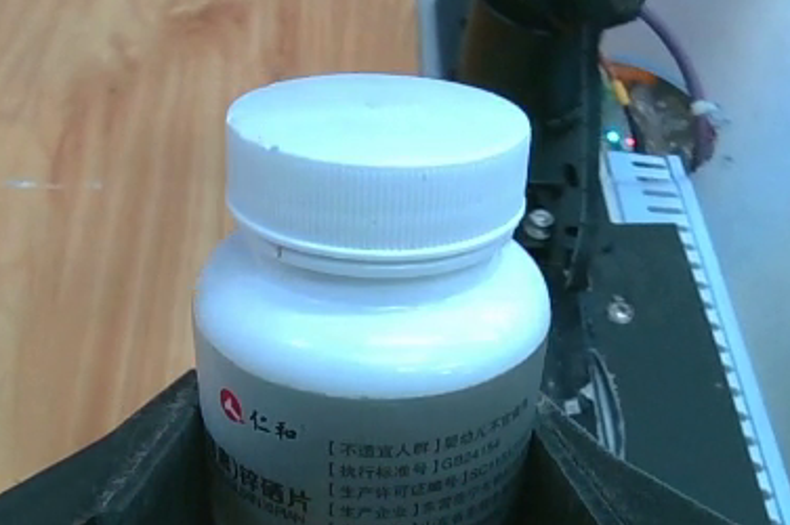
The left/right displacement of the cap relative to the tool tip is 0.1 centimetres to the left.
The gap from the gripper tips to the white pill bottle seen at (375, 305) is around 5.6 centimetres.
